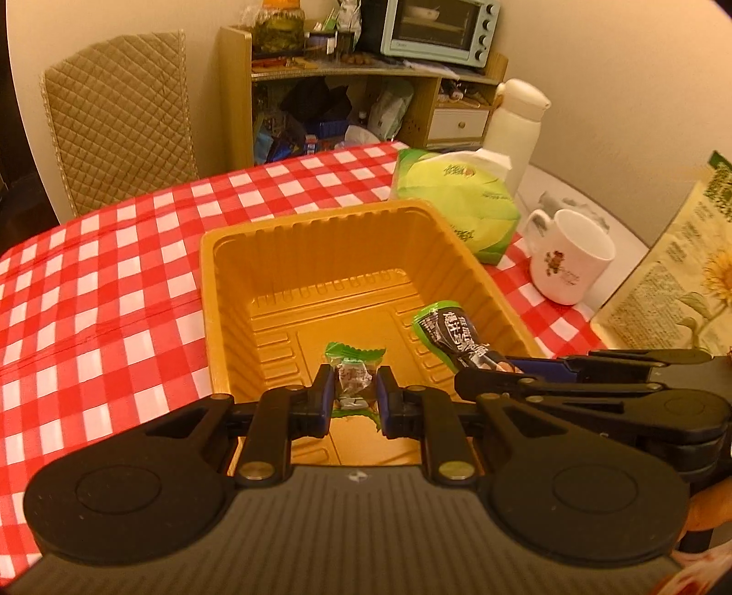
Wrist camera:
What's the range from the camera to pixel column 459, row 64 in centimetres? 100.4 centimetres
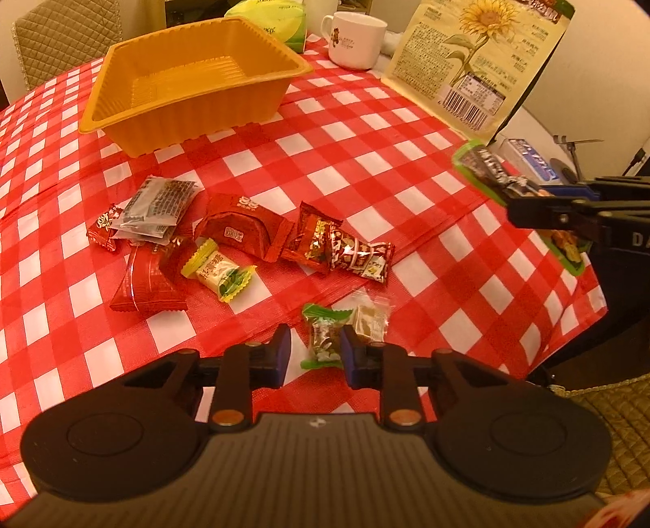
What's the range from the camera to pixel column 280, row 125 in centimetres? 29.4 centimetres
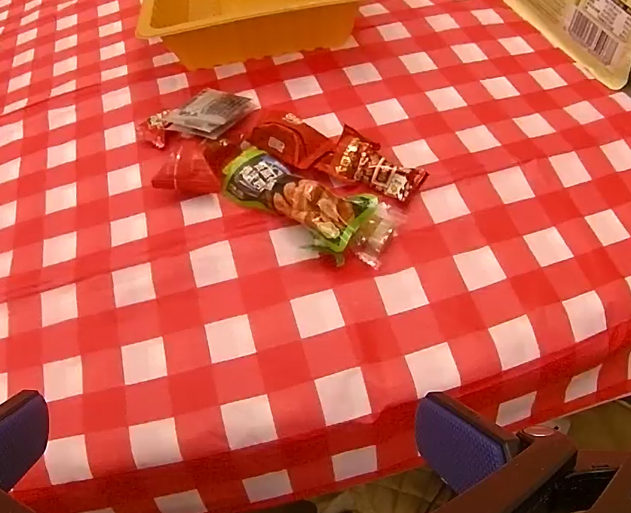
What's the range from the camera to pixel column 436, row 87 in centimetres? 47.3 centimetres
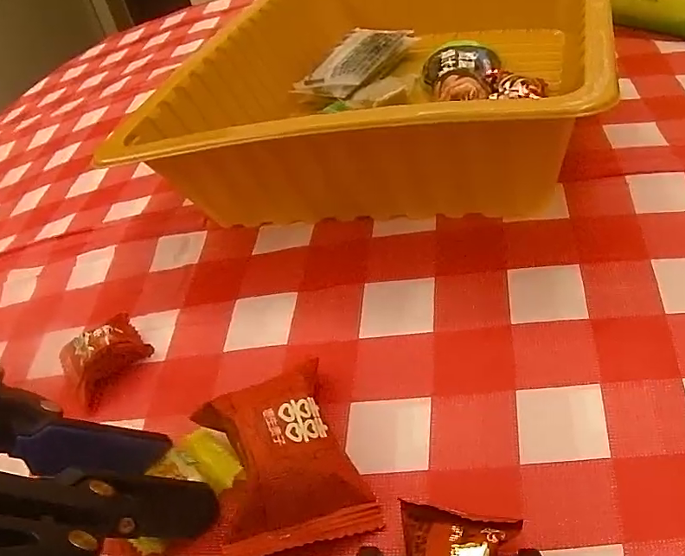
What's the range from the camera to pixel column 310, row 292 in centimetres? 26.2 centimetres
